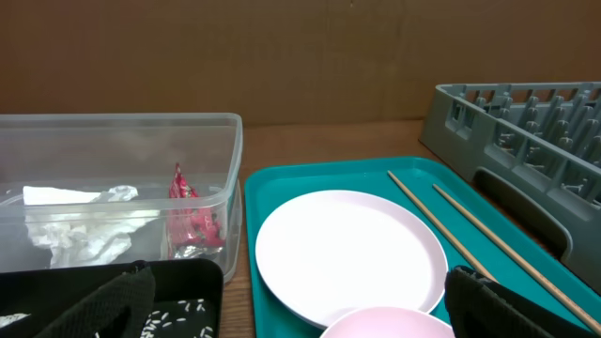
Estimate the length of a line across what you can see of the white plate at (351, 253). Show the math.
True span ~ 18.3 cm
Edge pixels: (258, 268), (438, 242)
Apparent span = sqrt((438 - 258)**2 + (268 - 242)**2) = 182 px
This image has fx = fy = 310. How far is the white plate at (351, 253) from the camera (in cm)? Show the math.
Depth = focal length * true span / apparent span = 310 * 18.3 / 182 = 31.2 cm
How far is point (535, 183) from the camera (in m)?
0.36
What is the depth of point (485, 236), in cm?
35.2
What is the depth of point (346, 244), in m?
0.33
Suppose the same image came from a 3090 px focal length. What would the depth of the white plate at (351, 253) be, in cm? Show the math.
Depth = focal length * true span / apparent span = 3090 * 18.3 / 182 = 310.7 cm
